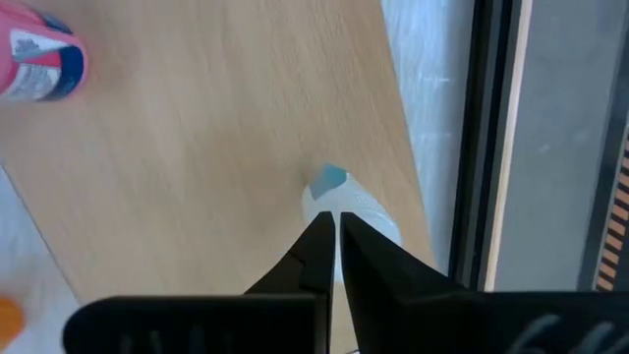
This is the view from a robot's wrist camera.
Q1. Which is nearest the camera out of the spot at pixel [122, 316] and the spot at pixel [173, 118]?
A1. Going with the spot at pixel [122, 316].

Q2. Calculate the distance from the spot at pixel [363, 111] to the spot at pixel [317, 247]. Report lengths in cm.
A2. Close to 11.1 centimetres.

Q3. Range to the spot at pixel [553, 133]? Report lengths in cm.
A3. Around 24.3 centimetres.

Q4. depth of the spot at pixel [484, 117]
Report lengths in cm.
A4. 21.8 centimetres, roughly.

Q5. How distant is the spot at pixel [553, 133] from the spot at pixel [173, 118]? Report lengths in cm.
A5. They're about 26.8 centimetres apart.

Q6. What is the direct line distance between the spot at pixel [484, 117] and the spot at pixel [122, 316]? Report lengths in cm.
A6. It's about 23.7 centimetres.

